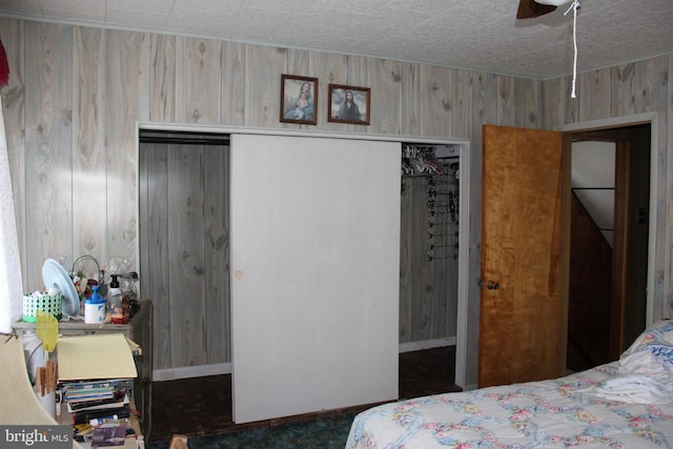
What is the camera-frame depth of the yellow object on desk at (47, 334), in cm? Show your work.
Edge pixels: (47, 312), (47, 351)
True size parallel to the image plane ≈ 10.7 cm
Size in pixels = 351 - 312 = 39 px
Focal length ≈ 540 px
Distance = focal length × true size / size in pixels = 540 × 10.7 / 39 = 148.2 cm
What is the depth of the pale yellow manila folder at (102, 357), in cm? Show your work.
Edge pixels: (57, 359), (133, 356)
True size parallel to the image plane ≈ 21.6 cm
Size in pixels = √((133 - 57)² + (359 - 356)²) = 76 px
Distance = focal length × true size / size in pixels = 540 × 21.6 / 76 = 153.5 cm
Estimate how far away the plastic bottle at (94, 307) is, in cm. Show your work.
Edge pixels: (95, 286), (94, 324)
True size parallel to the image plane ≈ 19.0 cm
Size in pixels = √((95 - 94)² + (324 - 286)²) = 38 px
Distance = focal length × true size / size in pixels = 540 × 19.0 / 38 = 270.0 cm
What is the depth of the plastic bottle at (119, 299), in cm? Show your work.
Edge pixels: (115, 274), (120, 324)
True size parallel to the image plane ≈ 25.9 cm
Size in pixels = √((120 - 115)² + (324 - 274)²) = 50 px
Distance = focal length × true size / size in pixels = 540 × 25.9 / 50 = 279.7 cm
